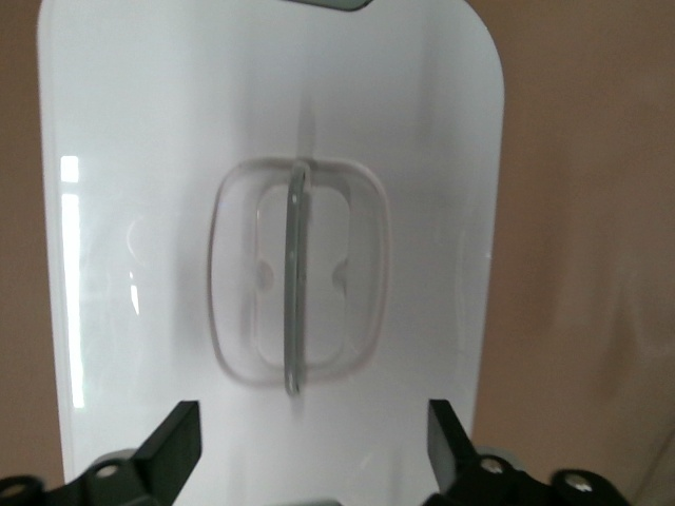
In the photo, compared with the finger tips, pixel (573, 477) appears lower.
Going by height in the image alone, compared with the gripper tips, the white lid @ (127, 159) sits higher.
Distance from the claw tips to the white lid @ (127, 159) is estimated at 14.9 centimetres.
